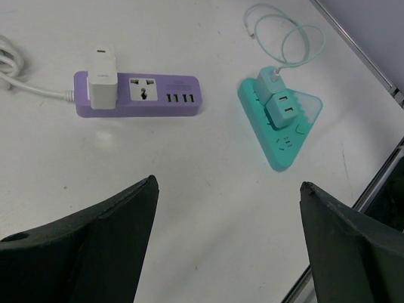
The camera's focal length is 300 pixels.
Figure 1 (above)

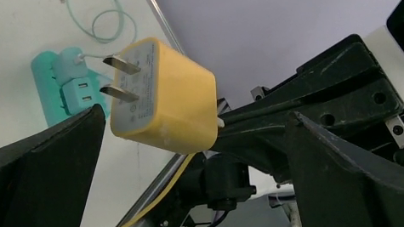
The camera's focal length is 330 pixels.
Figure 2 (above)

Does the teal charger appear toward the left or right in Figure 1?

right

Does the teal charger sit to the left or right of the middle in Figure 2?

left

